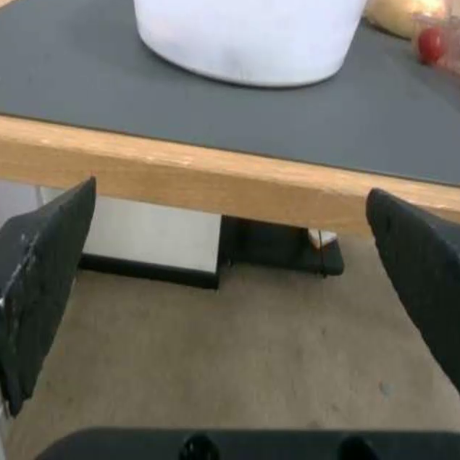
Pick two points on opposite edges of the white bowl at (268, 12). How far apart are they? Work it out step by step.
True size ≈ 17.5 cm
Edges: (135, 12), (361, 12)
Size in pixels = 361 - 135 = 226 px
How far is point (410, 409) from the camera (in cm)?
93.7
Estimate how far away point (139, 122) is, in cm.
22.1
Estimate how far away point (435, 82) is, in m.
0.313
